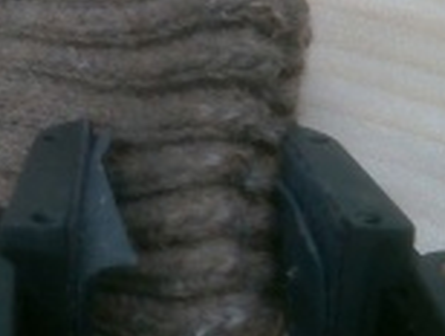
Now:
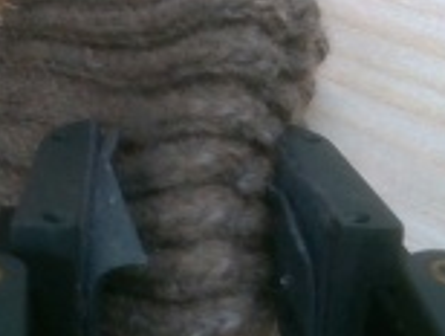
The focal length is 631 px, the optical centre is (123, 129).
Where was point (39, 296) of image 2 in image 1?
on the gripper
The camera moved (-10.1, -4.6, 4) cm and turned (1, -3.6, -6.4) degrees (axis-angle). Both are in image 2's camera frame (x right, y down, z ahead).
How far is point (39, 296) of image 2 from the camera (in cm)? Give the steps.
Same point in image 1: it moves with the camera, so can't triangulate
Depth ~ 7.3 cm
